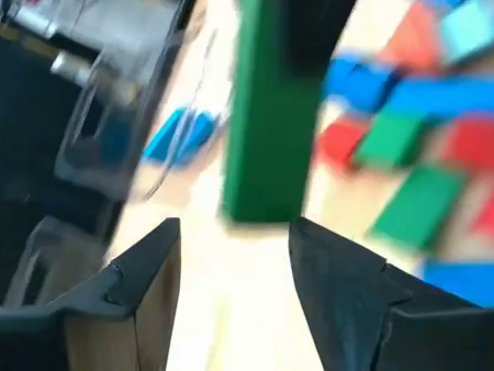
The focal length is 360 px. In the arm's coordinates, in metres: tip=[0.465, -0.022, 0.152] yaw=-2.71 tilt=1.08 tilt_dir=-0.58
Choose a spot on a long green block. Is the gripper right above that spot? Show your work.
Long green block: at (418, 210)
Spot straight below the gripper: (405, 300)
Error right in the image ~ 0.024 m
Error up in the image ~ 0.045 m
Image right, in the arm's axes = (cos(yaw), sin(yaw)) = (cos(-2.71), sin(-2.71)) = (-0.908, -0.418)
Image up, in the arm's axes = (-sin(yaw), cos(yaw)) = (0.418, -0.908)
Move = error right * image right + error up * image up = 0.024 * (-0.908, -0.418) + 0.045 * (0.418, -0.908) = (-0.003, -0.051) m
Goal = tip + move = (0.465, -0.022) + (-0.003, -0.051) = (0.462, -0.073) m
Distance to move = sqrt((-0.003)**2 + (-0.051)**2) = 0.051 m
Lined up (within 0.02 m)? 0.051 >= 0.02, so no
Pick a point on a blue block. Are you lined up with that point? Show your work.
Blue block: at (479, 25)
Spot straight below the gripper: (405, 300)
Error right in the image ~ 0.085 m
Error up in the image ~ 0.141 m
Image right, in the arm's axes = (cos(yaw), sin(yaw)) = (cos(-2.71), sin(-2.71)) = (-0.908, -0.418)
Image up, in the arm's axes = (-sin(yaw), cos(yaw)) = (0.418, -0.908)
Move = error right * image right + error up * image up = 0.085 * (-0.908, -0.418) + 0.141 * (0.418, -0.908) = (-0.018, -0.164) m
Goal = tip + move = (0.465, -0.022) + (-0.018, -0.164) = (0.447, -0.186) m
Distance to move = sqrt((-0.018)**2 + (-0.164)**2) = 0.165 m
Lined up (within 0.02 m)? 0.165 >= 0.02, so no
